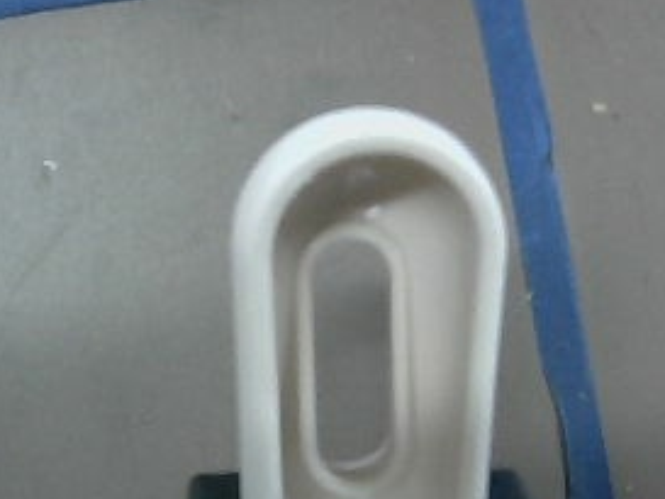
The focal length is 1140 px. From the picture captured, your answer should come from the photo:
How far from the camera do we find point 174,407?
0.227 metres

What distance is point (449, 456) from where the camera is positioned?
0.148m

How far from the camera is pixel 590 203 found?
0.775 feet

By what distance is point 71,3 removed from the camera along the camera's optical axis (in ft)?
0.752

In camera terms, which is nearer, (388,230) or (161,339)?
(388,230)

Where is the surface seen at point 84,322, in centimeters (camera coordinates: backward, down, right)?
(-22.6, 1.5, -5.0)

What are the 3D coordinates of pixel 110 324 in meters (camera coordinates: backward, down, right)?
(-0.226, 0.015, -0.044)

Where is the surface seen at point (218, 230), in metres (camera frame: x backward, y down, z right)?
(-0.229, -0.004, -0.023)

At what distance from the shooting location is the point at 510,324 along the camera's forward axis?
23.3cm

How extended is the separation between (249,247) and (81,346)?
4.14 inches

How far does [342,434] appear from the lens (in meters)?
0.228

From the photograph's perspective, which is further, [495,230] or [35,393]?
[35,393]

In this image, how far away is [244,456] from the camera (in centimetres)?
13.5

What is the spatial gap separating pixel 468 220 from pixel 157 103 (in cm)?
10.7

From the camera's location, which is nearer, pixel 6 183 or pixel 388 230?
pixel 388 230

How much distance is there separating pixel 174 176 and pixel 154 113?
0.044 ft

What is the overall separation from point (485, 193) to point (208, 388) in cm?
10.4

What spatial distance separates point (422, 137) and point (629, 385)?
120 mm

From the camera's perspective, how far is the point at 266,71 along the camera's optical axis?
232 mm

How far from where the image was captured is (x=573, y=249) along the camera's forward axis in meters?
0.235
